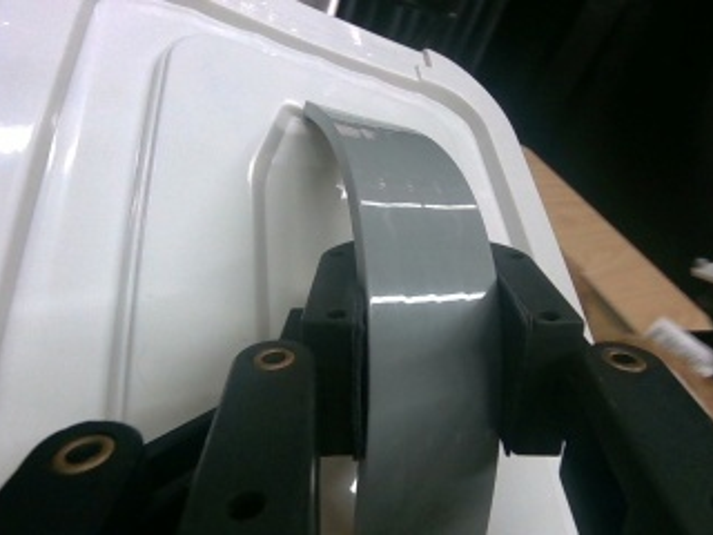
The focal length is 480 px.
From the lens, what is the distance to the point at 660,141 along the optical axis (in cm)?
133.5

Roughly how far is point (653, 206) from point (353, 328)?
1560mm

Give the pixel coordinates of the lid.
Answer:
(72, 224)

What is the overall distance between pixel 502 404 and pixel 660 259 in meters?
1.543

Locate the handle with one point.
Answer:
(417, 224)

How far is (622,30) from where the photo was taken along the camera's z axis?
1.382 m

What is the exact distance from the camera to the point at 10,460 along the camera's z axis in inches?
3.26

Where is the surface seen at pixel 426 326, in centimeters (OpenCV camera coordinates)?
(1.2, 1.0, 7.8)

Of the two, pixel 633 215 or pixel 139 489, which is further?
pixel 633 215

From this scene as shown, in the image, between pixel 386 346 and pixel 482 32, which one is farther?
pixel 482 32

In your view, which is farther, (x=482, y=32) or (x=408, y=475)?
(x=482, y=32)

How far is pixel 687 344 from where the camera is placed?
1.040 feet

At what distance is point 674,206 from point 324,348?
155.0cm

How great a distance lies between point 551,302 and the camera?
0.079 m

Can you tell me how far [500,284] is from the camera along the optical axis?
3.38 inches

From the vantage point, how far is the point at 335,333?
75mm

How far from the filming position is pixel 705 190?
4.148 feet

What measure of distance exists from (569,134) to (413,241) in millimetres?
1651

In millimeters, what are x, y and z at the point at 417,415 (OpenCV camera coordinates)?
(10, 24, 77)
